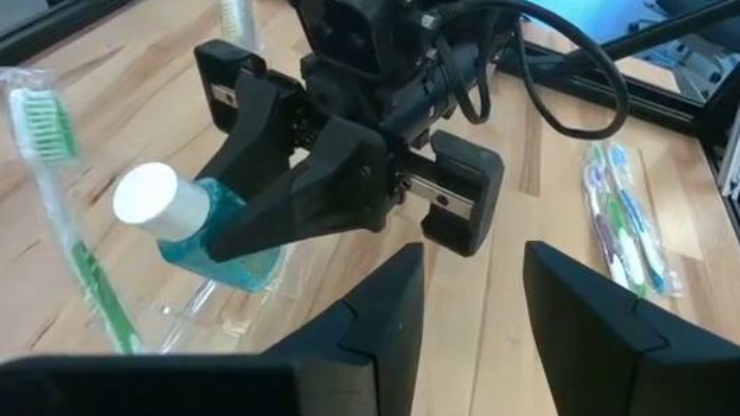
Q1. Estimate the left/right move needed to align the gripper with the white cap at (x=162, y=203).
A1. 10.9cm left

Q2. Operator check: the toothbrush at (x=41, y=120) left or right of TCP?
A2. left

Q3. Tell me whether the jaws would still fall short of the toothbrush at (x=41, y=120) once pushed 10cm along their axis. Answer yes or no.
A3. no

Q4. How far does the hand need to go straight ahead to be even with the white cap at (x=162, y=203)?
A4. ~5.0cm

